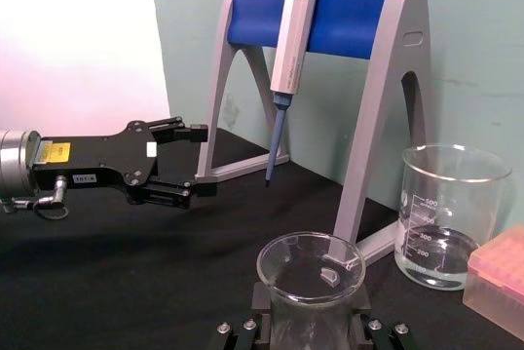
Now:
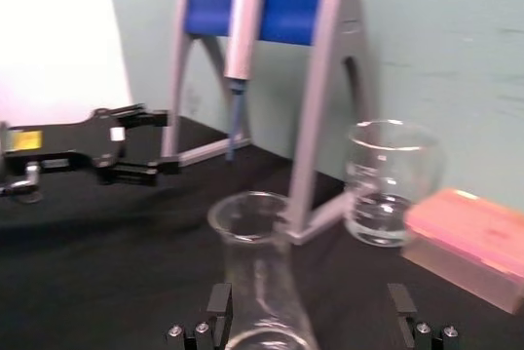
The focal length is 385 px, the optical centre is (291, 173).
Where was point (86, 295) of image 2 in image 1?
[107, 324]
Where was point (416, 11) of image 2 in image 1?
[487, 23]
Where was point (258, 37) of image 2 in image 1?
[306, 48]
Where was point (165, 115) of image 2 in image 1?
[203, 131]
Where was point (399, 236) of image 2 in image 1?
[456, 278]
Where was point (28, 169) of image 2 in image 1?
[56, 184]
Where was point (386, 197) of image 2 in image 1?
[442, 231]
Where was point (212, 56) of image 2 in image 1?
[256, 67]
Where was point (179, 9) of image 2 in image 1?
[223, 18]
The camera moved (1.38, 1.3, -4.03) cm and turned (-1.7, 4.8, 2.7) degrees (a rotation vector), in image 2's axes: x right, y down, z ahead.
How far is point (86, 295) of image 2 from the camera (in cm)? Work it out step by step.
Match in image 1: (107, 324)
Lens distortion: small
Without the rotation = (107, 324) rotated by (1.7, -4.8, -2.7) degrees = (76, 327)
Shift in y = 327 - 295 = 32 px
Pixels from centre = 327 - 173 = 154 px
Depth = (focal length * move down - pixels from centre * move ahead) / shift = (385 * 1.3 - 154 * (-4.03)) / 32 = (500.5 - (-620.62)) / 32 = 1121.12 / 32 = 35.0 cm
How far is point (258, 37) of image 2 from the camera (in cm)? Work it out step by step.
Match in image 1: (306, 48)
Lens distortion: small
Without the rotation = (306, 48) rotated by (1.7, -4.8, -2.7) degrees = (267, 35)
Shift in x = 267 - 258 = 9 px, too small to triangulate
Depth by eye ~ 44.3 cm
